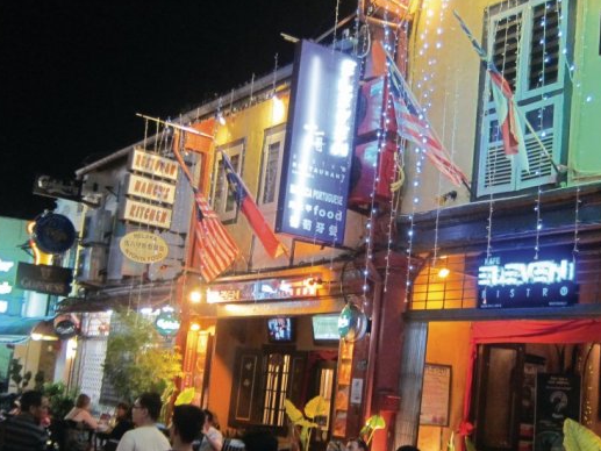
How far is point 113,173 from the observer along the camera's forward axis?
2719 centimetres

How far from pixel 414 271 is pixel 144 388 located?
349 inches

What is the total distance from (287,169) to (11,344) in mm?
23392

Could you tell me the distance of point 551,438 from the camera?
12029 mm

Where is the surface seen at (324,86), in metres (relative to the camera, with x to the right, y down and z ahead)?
(0.41, -2.31, 13.43)

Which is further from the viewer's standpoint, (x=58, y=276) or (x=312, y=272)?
(x=58, y=276)

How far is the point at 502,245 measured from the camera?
1140cm

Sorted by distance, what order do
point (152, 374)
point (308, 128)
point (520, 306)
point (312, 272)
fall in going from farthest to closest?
point (152, 374) > point (312, 272) > point (308, 128) > point (520, 306)

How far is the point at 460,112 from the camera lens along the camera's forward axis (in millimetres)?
12882

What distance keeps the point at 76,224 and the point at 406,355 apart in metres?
18.9

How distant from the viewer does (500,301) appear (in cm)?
1110

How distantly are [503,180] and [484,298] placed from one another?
1761mm

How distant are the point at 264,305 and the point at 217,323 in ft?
8.50

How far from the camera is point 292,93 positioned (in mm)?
13245

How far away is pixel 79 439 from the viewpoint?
12.8m

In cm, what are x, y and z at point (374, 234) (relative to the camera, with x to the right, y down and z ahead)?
(126, 15, 1349)

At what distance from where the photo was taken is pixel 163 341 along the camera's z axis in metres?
20.5

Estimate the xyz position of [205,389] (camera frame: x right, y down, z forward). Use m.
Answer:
(-2.29, 3.95, 19.08)

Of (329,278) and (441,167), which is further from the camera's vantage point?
(329,278)

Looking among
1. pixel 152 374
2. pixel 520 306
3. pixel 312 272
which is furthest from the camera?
pixel 152 374

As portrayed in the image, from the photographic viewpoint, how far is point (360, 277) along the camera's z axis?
1390 cm

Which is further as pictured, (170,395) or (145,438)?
(170,395)

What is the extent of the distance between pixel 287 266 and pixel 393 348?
164 inches
